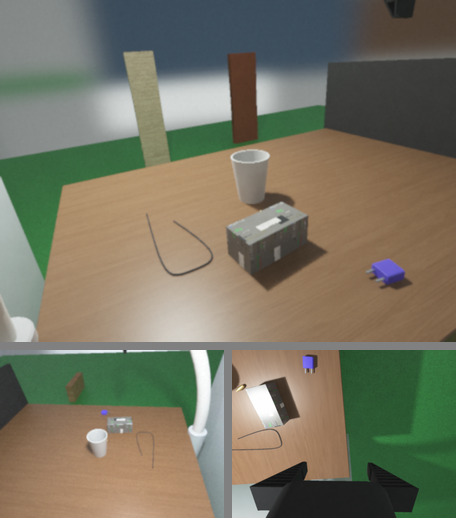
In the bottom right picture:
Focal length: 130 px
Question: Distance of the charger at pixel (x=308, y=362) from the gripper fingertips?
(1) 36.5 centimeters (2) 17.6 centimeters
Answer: (1)

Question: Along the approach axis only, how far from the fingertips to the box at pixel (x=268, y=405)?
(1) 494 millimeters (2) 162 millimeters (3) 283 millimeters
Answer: (3)

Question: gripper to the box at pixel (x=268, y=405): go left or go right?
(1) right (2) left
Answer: (2)

